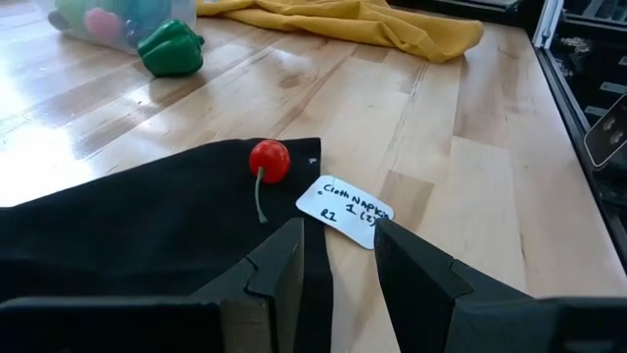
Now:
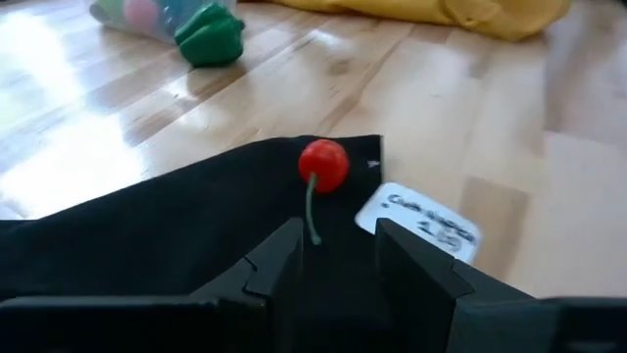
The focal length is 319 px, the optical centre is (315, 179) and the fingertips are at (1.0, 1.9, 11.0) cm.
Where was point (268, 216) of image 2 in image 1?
[223, 201]
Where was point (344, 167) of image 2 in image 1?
[287, 163]
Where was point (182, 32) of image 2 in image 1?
[145, 46]
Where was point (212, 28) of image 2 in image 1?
[173, 43]
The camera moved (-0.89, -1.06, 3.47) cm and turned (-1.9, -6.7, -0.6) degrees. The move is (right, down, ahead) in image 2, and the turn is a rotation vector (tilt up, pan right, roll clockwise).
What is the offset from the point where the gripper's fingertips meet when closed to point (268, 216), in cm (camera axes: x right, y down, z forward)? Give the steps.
Match in image 1: (223, 201)
Lens distortion: small
Without the rotation = (223, 201) rotated by (1.9, 6.7, 0.6) degrees = (262, 189)
Parallax in y = 189 − 216 = -27 px
Pixels from centre = 189 − 179 = 10 px
Depth = (focal length × move down − pixels from centre × move ahead) / parallax = (319 × (-1.06) − 10 × 3.47) / (-27) = (-338.14 − 34.7) / (-27) = -372.84 / (-27) = 13.8 cm
Right of the camera = (x − centre x) × depth / focal length = (268 − 315) × 13.8 / 319 = -2.0 cm
Down from the camera = (y − centre y) × depth / focal length = (216 − 179) × 13.8 / 319 = 1.6 cm
Offset = (right, down, depth) − fingertips = (-2.0, 1.6, 13.8) − (1.0, 1.9, 11.0) = (-3.0, -0.3, 2.8) cm
Between the fingers? no
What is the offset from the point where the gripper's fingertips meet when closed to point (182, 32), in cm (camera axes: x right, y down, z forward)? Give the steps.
Match in image 1: (145, 46)
Lens distortion: small
Without the rotation = (145, 46) rotated by (1.9, 6.7, 0.6) degrees = (190, 39)
Parallax in x = 190 − 182 = 8 px, too small to triangulate
Depth ≈ 25.1 cm
Right of the camera ≈ -10.6 cm
Down from the camera ≈ -11.7 cm
Offset = (right, down, depth) − fingertips = (-10.6, -11.7, 25.1) − (1.0, 1.9, 11.0) = (-11.6, -13.6, 14.1) cm
Between the fingers? no
